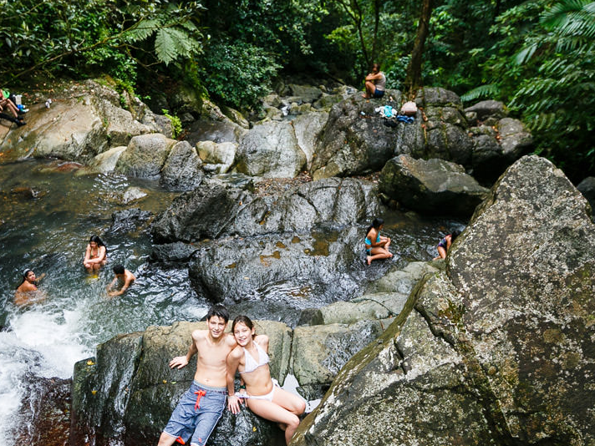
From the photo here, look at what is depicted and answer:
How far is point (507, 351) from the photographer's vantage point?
303 centimetres

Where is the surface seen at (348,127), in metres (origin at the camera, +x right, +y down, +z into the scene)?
(1.30, -2.68, 12.00)

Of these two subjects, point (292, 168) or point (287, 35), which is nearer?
point (292, 168)

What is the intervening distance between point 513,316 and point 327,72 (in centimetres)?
2697

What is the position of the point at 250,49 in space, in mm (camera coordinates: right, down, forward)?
(-2351, -7890, 18690)

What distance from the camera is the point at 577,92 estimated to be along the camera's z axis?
28.3 feet

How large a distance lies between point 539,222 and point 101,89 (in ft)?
45.6

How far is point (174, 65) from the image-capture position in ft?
52.5

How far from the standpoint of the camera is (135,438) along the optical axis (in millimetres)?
3817

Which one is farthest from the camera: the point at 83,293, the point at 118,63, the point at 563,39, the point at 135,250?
the point at 118,63

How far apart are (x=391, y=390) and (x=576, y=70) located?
806cm

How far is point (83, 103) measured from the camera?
40.8 feet

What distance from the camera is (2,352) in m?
4.82

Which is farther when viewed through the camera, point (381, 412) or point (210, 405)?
point (210, 405)

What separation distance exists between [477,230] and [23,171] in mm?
11383

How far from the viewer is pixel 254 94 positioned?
19.1 meters

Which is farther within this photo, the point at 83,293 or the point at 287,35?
the point at 287,35

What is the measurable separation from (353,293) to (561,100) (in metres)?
5.75

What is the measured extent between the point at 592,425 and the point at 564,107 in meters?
7.70

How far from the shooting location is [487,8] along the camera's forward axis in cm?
1711

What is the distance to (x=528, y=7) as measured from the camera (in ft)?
43.0

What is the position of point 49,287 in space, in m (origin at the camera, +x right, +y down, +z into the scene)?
(-4.44, 1.16, 6.43)

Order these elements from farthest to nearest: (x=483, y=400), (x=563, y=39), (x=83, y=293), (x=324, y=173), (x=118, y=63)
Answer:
1. (x=118, y=63)
2. (x=324, y=173)
3. (x=563, y=39)
4. (x=83, y=293)
5. (x=483, y=400)
